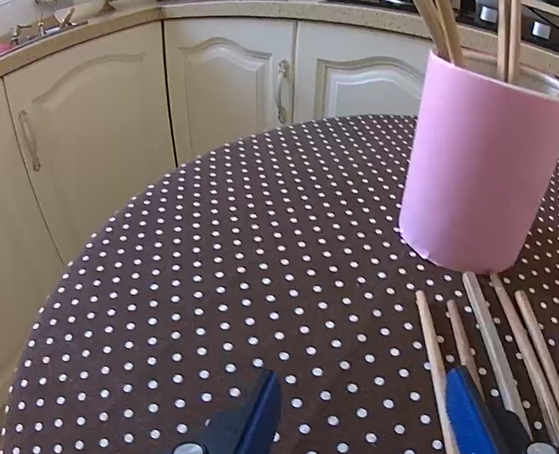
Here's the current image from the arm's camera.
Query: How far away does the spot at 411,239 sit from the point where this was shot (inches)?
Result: 8.7 inches
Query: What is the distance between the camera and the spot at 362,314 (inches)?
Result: 7.2 inches
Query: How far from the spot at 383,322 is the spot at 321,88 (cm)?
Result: 65.6 centimeters
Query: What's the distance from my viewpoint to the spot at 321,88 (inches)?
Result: 29.4 inches
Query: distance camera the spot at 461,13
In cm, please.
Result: 63.6 centimeters
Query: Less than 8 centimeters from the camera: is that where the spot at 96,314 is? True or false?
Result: false
